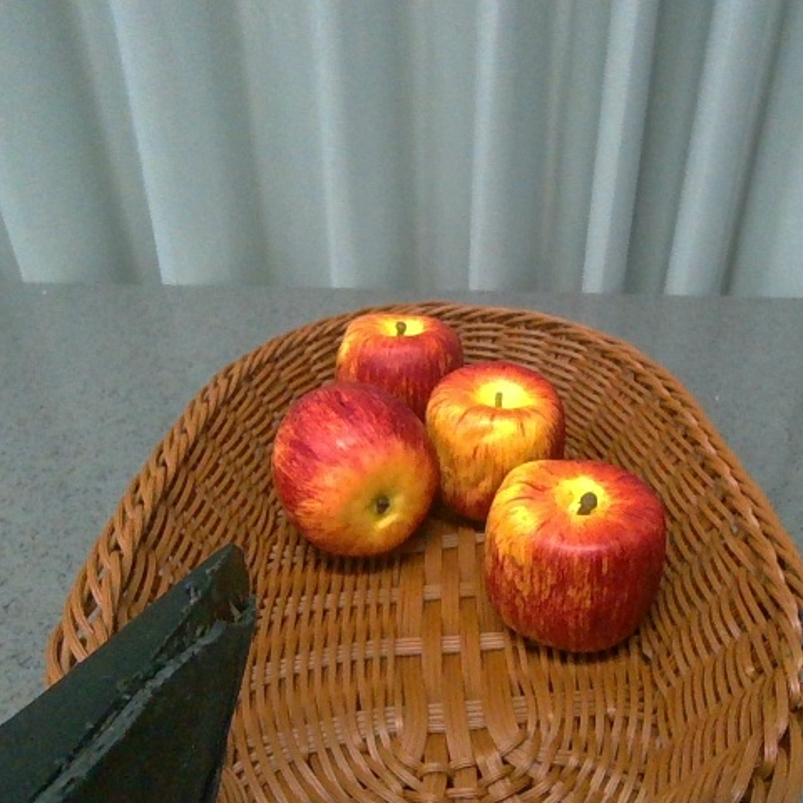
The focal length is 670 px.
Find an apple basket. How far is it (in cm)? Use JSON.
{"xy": [392, 690], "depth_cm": 24.6}
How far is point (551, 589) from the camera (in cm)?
23.3
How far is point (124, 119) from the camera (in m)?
0.605
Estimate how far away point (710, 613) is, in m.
0.238
